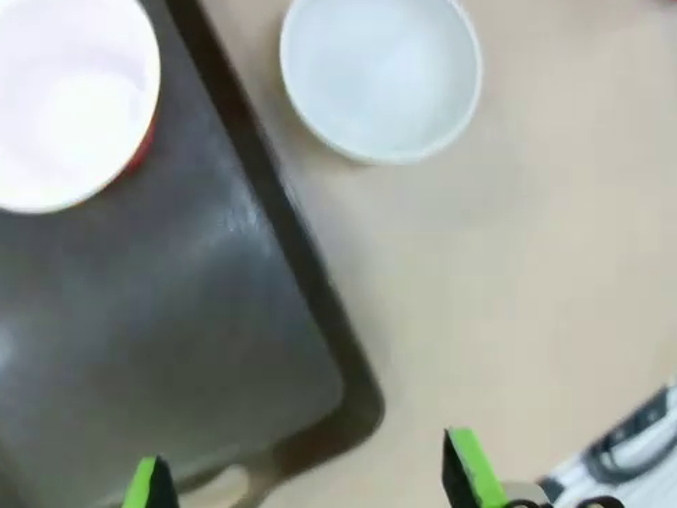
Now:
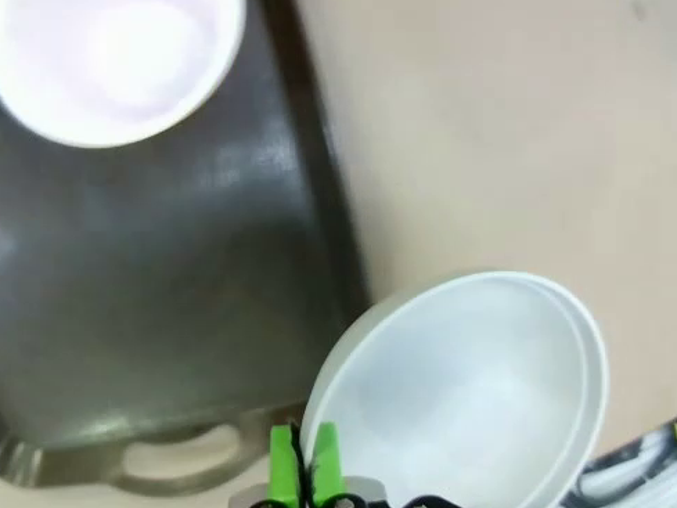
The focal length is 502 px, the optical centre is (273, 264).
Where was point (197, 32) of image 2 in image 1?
[128, 89]
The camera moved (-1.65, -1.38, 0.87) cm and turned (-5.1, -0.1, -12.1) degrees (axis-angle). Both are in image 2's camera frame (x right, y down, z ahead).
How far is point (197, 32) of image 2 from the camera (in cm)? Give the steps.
In image 1: (128, 89)
Lens distortion: too large to triangulate
Estimated depth ≈ 25.1 cm
